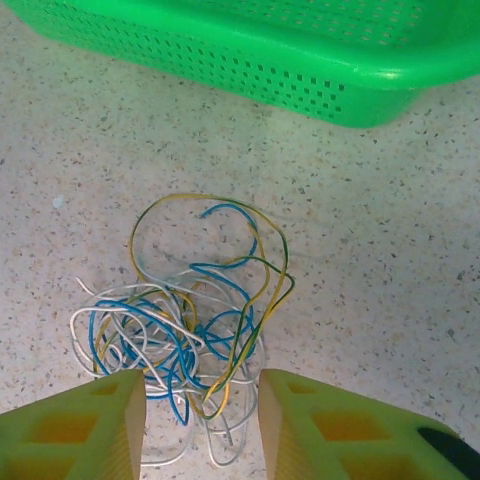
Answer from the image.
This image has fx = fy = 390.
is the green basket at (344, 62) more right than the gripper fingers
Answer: yes
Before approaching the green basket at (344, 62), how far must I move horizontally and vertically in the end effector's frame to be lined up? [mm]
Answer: right 57mm, up 69mm
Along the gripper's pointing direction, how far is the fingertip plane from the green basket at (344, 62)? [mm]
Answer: 101mm
